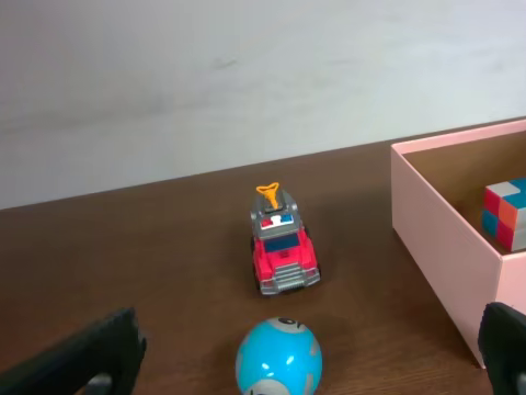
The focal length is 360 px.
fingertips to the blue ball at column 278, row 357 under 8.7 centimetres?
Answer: No.
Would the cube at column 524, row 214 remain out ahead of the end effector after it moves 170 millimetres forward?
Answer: Yes.
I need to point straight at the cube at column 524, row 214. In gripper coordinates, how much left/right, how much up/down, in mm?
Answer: 196 millimetres right, 86 millimetres down.
